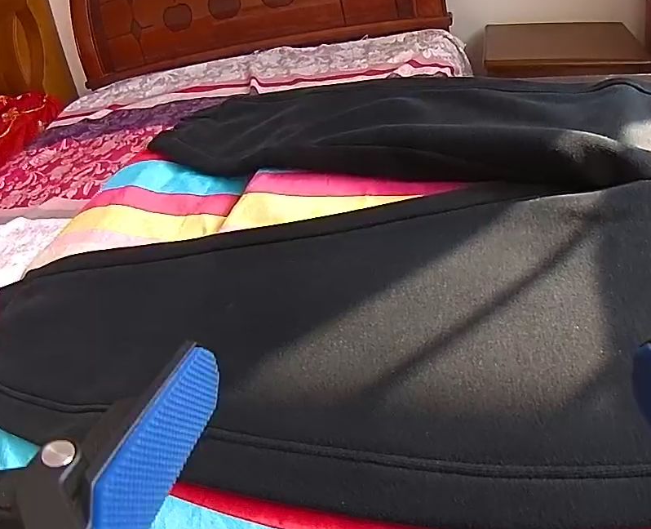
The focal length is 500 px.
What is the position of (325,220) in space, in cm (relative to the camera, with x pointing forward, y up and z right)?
(41.0, 3.6, 0.0)

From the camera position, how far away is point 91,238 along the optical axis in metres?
0.50

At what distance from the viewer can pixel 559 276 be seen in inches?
11.57

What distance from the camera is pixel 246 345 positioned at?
32.4 cm

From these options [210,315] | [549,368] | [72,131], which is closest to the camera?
[549,368]

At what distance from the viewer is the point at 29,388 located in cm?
35.4

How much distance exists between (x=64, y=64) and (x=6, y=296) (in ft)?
6.58

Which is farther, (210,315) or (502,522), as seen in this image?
(210,315)

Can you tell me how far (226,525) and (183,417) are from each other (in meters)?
0.17

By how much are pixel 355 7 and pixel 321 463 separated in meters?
1.51

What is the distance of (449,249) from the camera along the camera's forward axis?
34.3cm

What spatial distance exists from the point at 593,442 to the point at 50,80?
2446 millimetres

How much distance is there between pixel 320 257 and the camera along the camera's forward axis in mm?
375

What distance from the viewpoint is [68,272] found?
453 mm

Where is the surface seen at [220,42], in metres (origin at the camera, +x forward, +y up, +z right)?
(1.648, 0.763, -0.398)

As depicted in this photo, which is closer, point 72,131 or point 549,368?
point 549,368

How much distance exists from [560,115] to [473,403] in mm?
330

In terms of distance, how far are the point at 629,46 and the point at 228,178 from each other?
1222mm

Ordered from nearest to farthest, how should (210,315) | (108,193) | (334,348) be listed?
(334,348) → (210,315) → (108,193)

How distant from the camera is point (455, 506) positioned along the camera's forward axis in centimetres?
21.2

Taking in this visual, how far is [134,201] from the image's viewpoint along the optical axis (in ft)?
1.83

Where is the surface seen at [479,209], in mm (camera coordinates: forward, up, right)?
(366, 41, 115)

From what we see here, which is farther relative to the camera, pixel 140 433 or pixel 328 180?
pixel 328 180
